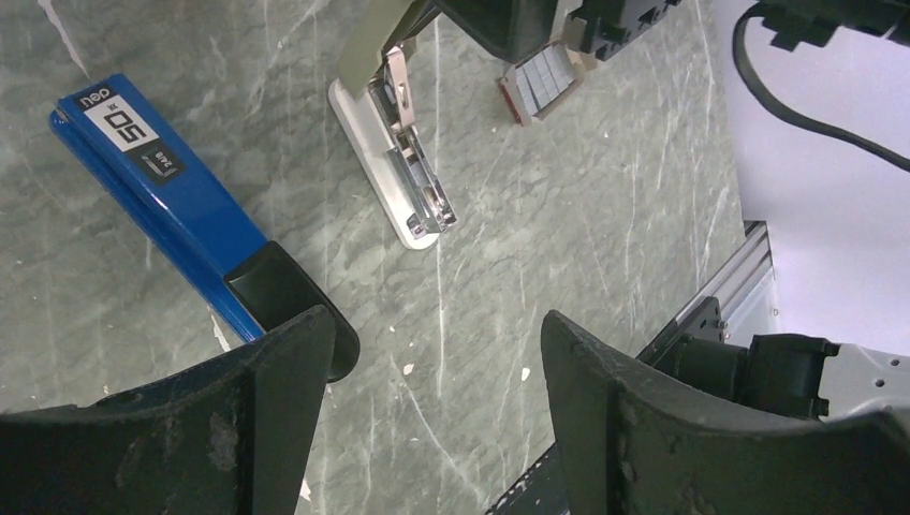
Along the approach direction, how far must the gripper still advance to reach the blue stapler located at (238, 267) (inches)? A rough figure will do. 1
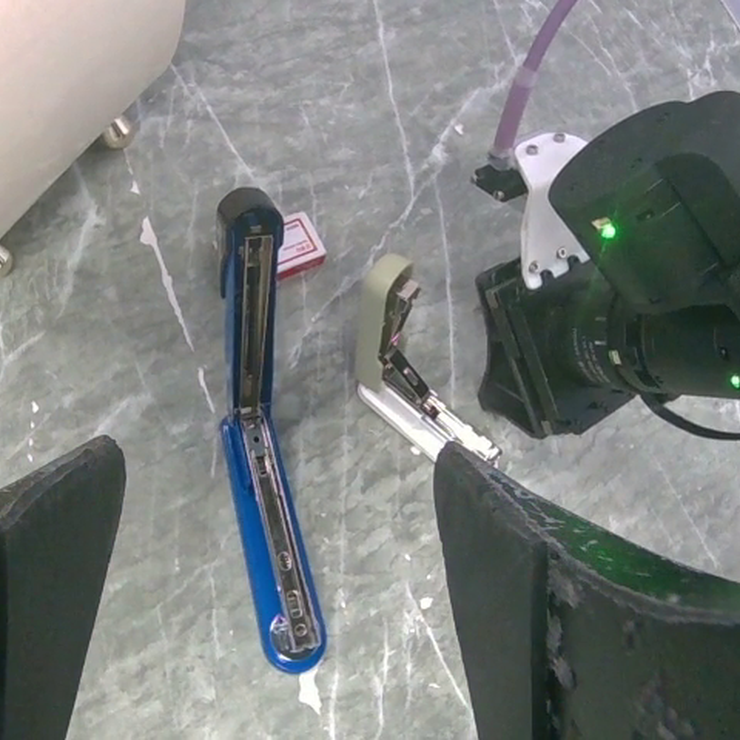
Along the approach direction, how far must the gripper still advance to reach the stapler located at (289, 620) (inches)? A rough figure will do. 2
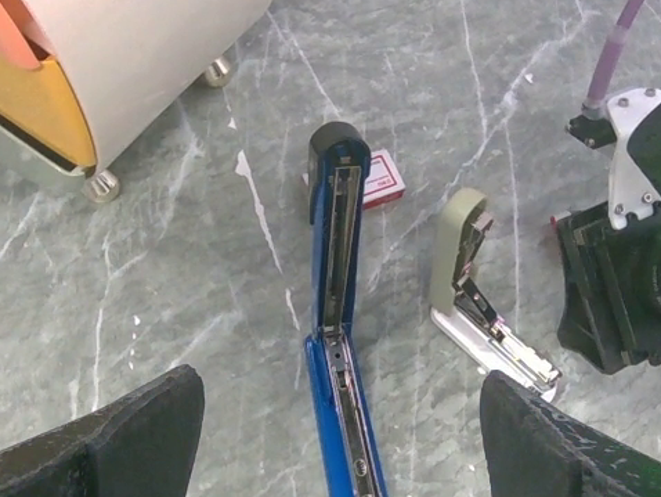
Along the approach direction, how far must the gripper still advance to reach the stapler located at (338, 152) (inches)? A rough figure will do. 6
